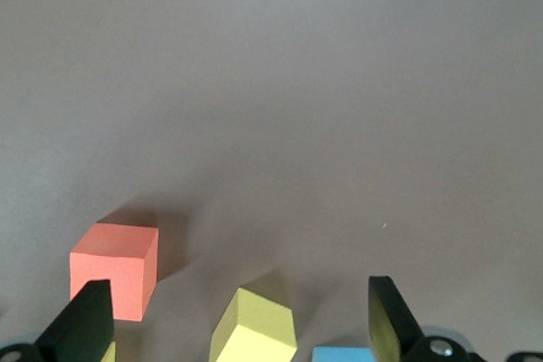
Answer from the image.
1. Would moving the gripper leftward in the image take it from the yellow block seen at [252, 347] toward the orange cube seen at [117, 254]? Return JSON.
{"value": "yes"}
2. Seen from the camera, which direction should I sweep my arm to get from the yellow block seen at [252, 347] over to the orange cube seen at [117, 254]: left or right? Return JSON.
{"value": "left"}
